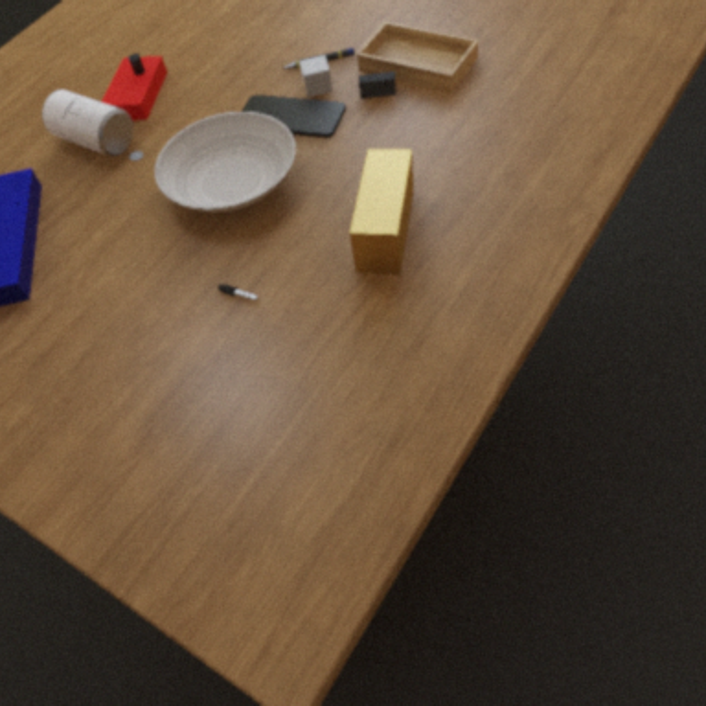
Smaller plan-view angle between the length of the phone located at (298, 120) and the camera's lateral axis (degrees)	17
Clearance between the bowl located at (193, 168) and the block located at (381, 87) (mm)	137
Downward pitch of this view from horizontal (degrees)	54
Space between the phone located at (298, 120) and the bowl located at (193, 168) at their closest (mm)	30
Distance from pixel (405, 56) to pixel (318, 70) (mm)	143
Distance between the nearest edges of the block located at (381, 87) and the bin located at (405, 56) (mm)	16
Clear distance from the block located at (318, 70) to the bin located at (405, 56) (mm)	46
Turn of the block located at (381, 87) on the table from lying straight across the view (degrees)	1
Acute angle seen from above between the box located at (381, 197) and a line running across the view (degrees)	81
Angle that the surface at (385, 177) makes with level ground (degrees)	0
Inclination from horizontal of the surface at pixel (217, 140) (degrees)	41
